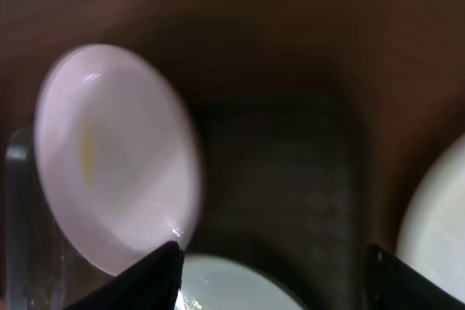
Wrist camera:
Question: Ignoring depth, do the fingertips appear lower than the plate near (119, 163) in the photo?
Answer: Yes.

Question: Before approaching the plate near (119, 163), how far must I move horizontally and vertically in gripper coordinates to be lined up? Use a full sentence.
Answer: In gripper coordinates, pointing the fingers straight at the plate near (119, 163) calls for a shift of 140 mm to the left and 43 mm down.

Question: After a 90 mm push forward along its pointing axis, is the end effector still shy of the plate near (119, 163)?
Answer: yes

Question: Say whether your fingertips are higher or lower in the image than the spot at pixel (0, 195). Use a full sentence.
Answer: The fingertips are lower in the image.

